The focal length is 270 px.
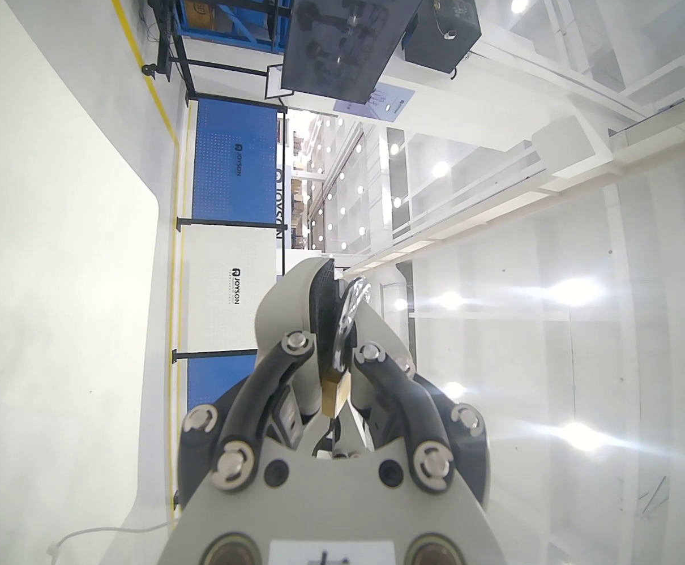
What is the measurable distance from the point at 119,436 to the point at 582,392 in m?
5.765

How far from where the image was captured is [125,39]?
4.529ft

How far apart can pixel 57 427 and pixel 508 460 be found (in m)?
6.947

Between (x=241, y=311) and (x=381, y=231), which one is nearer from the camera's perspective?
(x=241, y=311)

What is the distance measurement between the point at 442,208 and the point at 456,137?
8.451 ft

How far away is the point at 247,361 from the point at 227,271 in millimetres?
989

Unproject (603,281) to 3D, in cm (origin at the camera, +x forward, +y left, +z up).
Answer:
(387.2, -389.6, 2.2)

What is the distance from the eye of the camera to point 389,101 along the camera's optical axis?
116.28 inches

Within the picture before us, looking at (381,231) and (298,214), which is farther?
(298,214)

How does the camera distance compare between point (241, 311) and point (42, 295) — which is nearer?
point (42, 295)

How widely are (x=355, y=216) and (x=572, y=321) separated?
6239mm

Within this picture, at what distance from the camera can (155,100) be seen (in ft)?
6.202

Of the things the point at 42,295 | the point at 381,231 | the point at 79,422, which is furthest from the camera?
the point at 381,231

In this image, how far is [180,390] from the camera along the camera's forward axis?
269.8 centimetres

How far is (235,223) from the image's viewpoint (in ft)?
9.377

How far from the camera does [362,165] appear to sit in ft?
27.243

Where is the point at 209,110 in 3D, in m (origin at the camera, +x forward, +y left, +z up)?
(2.736, 1.378, 1.789)

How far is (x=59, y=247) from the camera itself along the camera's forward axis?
0.869ft

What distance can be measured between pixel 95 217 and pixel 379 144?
8198mm

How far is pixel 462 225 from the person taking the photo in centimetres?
557.6

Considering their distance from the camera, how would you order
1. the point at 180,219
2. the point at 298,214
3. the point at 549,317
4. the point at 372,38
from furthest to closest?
the point at 298,214 > the point at 549,317 > the point at 180,219 > the point at 372,38

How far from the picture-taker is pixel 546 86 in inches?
109.55

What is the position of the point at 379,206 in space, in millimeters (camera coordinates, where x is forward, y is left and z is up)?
(7770, -1043, 2172)
